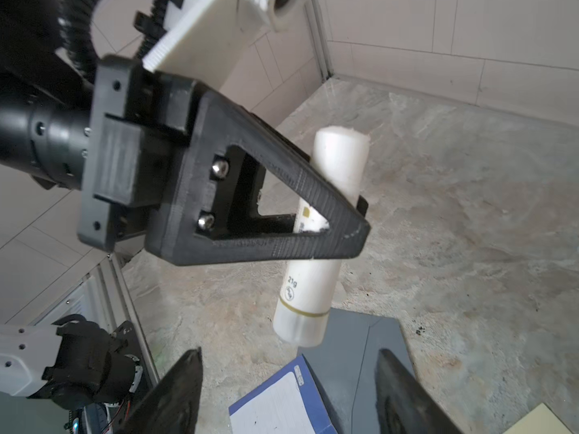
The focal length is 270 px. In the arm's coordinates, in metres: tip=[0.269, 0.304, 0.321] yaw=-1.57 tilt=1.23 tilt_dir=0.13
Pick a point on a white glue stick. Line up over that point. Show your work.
White glue stick: pixel (339, 155)
Where the gripper would land: below the image
Gap right in the image: about 0.036 m
Gap up in the image: about 0.065 m
Image right, in the arm's axes = (cos(yaw), sin(yaw)) = (cos(-1.57), sin(-1.57)) = (0.001, -1.000)
Image up, in the arm's axes = (-sin(yaw), cos(yaw)) = (1.000, 0.001)
Move = gap right * image right + gap up * image up = 0.036 * (0.001, -1.000) + 0.065 * (1.000, 0.001) = (0.065, -0.036) m
New position = tip + move = (0.269, 0.304) + (0.065, -0.036) = (0.334, 0.268) m
Length of the move = sqrt(0.065^2 + (-0.036)^2) = 0.074 m
Lined up to begin with (within 0.02 m)? 0.074 >= 0.02, so no
